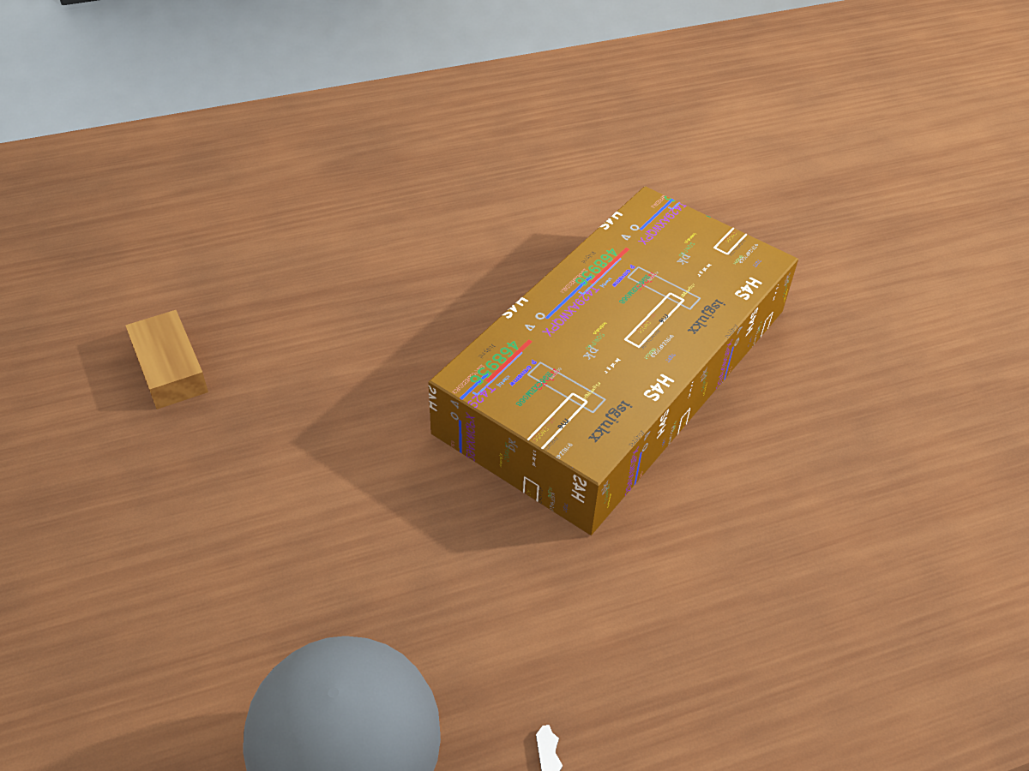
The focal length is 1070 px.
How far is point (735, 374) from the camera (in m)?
0.527
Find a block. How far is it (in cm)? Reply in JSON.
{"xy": [166, 359], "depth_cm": 50.5}
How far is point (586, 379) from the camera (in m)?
0.471
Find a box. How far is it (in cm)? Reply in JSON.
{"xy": [610, 355], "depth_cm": 48.1}
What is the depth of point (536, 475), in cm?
46.0
